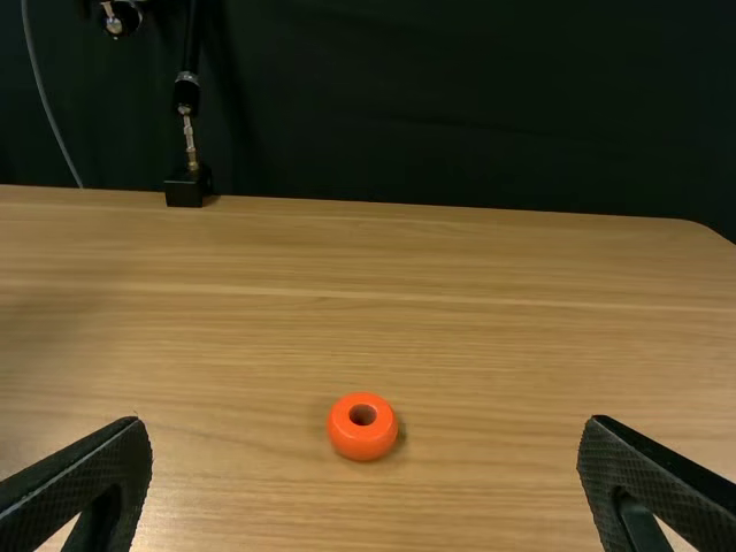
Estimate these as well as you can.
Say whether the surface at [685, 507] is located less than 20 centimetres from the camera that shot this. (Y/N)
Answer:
Y.
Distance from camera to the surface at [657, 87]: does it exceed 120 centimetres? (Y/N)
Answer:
N.
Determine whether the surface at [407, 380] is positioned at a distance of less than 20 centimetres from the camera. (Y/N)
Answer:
N.
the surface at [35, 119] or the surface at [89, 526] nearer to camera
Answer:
The surface at [89, 526].
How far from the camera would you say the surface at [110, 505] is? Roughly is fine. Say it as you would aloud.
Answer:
Eight centimetres.
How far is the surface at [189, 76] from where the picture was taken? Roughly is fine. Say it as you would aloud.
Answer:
Fifty-six centimetres.
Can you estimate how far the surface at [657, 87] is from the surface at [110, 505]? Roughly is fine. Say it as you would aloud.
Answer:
Seventy-six centimetres.
